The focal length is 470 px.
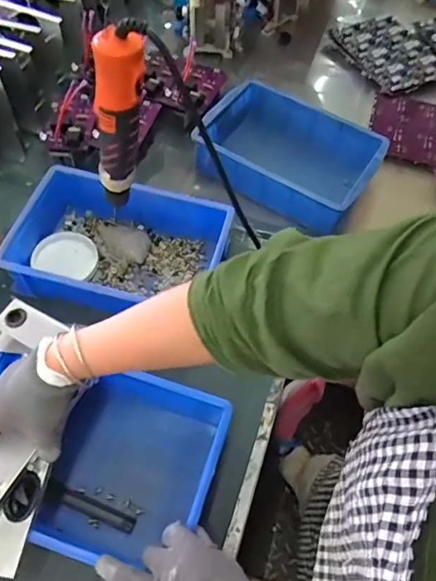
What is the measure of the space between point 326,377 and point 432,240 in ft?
0.475

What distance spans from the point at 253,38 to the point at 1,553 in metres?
1.045

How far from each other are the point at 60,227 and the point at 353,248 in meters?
0.590

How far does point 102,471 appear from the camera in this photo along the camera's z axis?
0.594 metres

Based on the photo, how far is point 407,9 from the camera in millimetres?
1082

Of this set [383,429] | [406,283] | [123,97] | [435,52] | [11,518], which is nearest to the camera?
[406,283]

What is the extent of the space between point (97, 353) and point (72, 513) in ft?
0.836

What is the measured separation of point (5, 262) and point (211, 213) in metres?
0.302

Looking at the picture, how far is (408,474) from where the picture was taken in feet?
0.839

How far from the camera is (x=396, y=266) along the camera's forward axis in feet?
0.901

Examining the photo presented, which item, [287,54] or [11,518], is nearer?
[11,518]

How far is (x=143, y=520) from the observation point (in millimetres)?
569

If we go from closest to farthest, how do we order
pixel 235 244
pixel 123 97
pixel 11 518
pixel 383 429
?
pixel 383 429, pixel 123 97, pixel 11 518, pixel 235 244

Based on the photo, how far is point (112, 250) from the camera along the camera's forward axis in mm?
749

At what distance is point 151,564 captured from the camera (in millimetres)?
456

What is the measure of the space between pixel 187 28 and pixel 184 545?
0.948 m

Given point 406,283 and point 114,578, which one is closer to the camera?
point 406,283

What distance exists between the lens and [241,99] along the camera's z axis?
84.3 cm

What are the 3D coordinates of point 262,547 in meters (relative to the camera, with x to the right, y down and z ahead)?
(0.119, 0.693, 1.281)

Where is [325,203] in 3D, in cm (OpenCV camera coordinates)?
(16.6, -13.5, 72.8)

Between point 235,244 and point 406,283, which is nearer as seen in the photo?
point 406,283

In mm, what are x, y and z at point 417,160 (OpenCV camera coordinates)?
(372, -244, 878)

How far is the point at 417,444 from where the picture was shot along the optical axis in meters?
0.258
